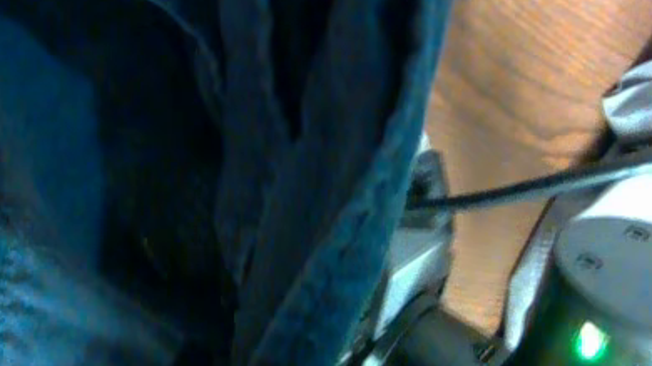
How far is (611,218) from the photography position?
192 mm

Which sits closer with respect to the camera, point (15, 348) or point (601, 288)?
point (601, 288)

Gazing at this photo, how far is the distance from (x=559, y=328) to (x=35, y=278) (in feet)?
0.682

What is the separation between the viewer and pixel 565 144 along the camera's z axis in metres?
0.505

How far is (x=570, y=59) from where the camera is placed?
462 millimetres

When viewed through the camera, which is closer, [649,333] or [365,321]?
[649,333]

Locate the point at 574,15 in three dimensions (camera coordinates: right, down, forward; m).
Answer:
(0.192, -0.131, 0.443)

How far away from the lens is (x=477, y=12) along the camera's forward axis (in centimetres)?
37.3

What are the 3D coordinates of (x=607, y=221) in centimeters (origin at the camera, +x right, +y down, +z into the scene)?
(9.0, 1.2, 19.1)

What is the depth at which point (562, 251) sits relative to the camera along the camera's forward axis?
6.94 inches

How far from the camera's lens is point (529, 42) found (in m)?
0.421

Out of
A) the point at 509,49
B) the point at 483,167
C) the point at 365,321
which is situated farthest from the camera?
the point at 483,167

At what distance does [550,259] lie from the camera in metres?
0.177

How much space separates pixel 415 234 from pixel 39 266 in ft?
0.547

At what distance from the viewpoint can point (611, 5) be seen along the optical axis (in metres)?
0.471

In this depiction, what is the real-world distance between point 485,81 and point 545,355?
0.264 m

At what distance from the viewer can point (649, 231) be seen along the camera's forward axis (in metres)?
0.187

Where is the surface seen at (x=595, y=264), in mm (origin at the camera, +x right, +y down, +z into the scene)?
(78, 23, 173)

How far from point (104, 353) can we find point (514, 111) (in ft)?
1.117

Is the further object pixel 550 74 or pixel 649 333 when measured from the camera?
pixel 550 74

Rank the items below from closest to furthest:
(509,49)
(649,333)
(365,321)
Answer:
1. (649,333)
2. (365,321)
3. (509,49)

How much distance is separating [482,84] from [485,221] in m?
0.124

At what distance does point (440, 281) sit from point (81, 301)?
0.175 meters
